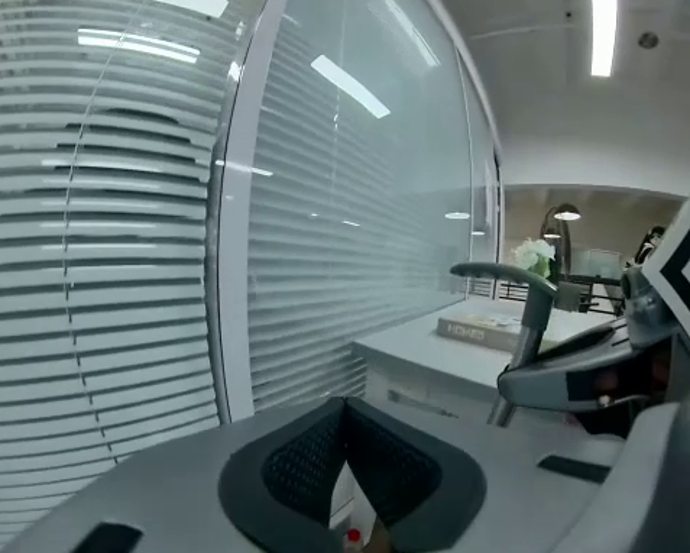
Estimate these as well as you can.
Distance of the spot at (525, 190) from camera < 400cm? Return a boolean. true
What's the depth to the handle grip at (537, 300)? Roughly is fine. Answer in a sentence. I'd say 12cm.
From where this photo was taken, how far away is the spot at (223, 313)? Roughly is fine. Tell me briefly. Maybe 23cm.
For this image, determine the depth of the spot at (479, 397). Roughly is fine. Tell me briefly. Around 23cm.
